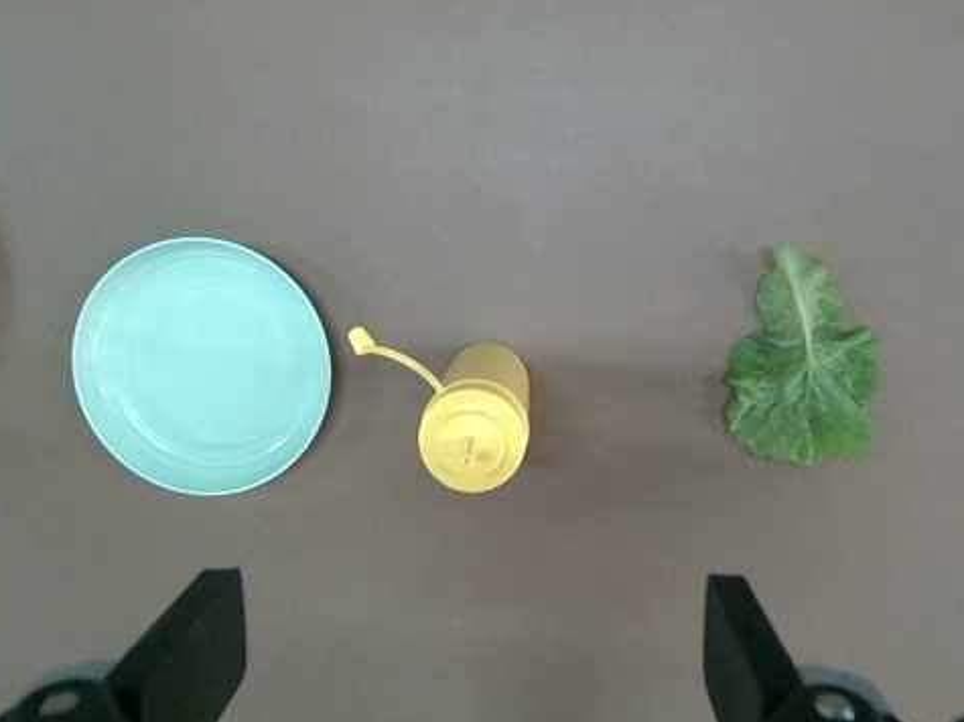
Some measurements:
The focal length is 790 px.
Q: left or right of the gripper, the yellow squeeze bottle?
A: left
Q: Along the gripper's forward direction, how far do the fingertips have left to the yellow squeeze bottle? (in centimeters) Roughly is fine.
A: 27
